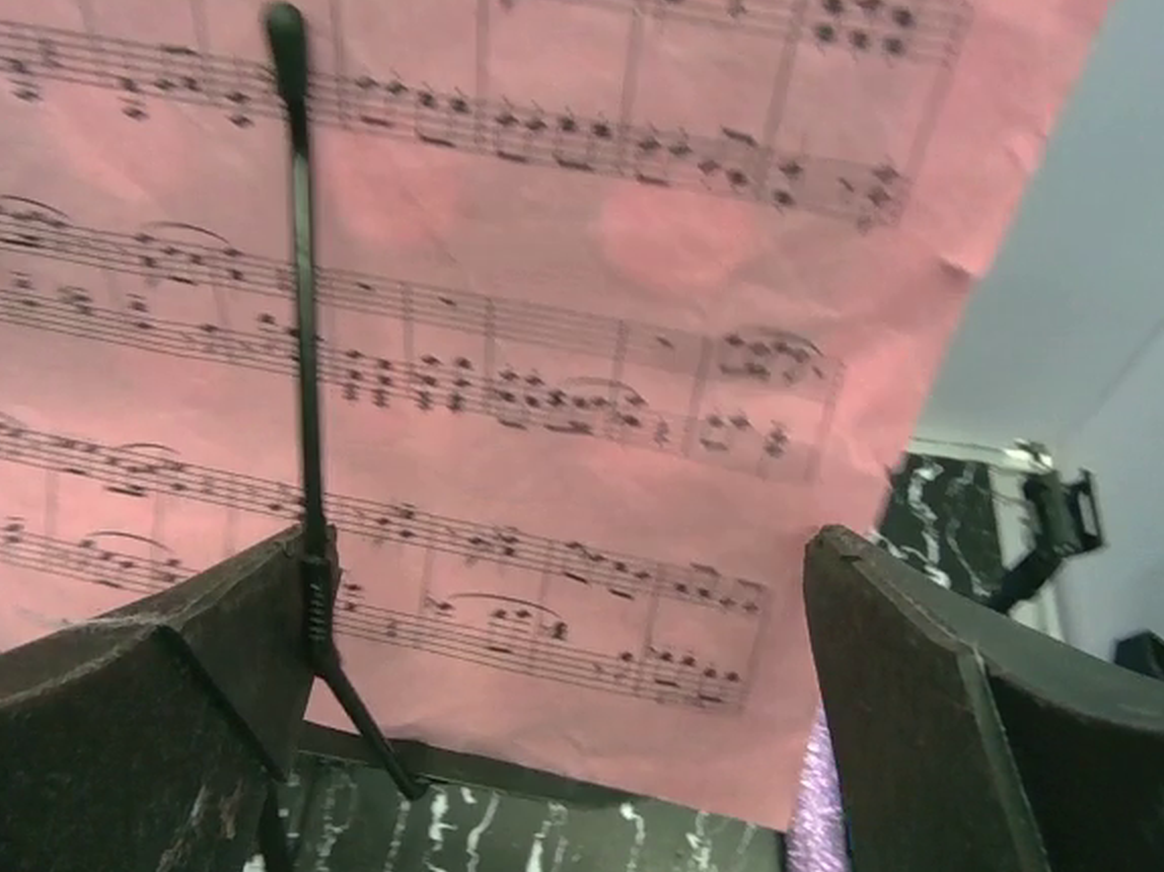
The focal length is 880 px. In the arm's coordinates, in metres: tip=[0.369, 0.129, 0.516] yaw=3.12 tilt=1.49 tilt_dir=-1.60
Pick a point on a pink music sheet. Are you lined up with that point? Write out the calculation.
Pink music sheet: pixel (601, 286)
Going straight down, the gripper lands at: (564, 589)
Gap right in the image ≈ 0.005 m
Gap up in the image ≈ 0.025 m
Image right, in the arm's axes = (cos(yaw), sin(yaw)) = (cos(3.12), sin(3.12)) = (-1.000, 0.022)
Image up, in the arm's axes = (-sin(yaw), cos(yaw)) = (-0.022, -1.000)
Move = gap right × image right + gap up × image up = 0.005 × (-1.000, 0.022) + 0.025 × (-0.022, -1.000) = (-0.006, -0.025) m
New position = tip + move = (0.369, 0.129) + (-0.006, -0.025) = (0.363, 0.104) m
Distance to move = √((-0.006)² + (-0.025)²) = 0.026 m
Lined up (within 0.02 m)? 0.026 ≥ 0.02, so no
